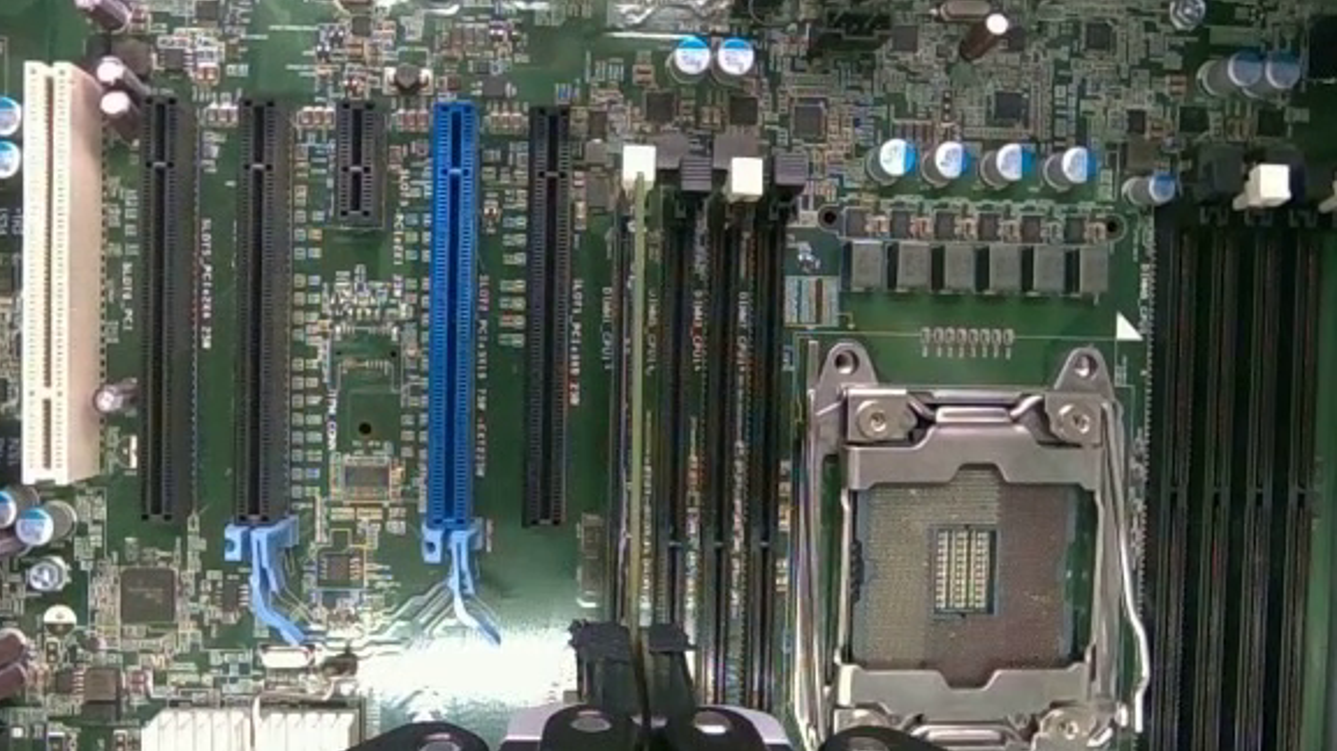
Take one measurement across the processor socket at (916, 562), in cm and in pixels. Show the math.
Physical size ≈ 8.0 cm
Edges: (793, 559), (1131, 569)
Size in the image = √((1131 − 793)² + (569 − 559)²) = 338 px
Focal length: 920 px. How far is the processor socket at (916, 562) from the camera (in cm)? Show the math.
Depth = focal length × physical size / size in the image = 920 × 8.0 / 338 = 21.8 cm
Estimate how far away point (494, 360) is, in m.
0.20
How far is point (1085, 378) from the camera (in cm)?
21.0
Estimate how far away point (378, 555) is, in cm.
20.4
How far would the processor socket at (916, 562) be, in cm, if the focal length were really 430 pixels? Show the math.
Depth = focal length × physical size / size in the image = 430 × 8.0 / 338 = 10.2 cm
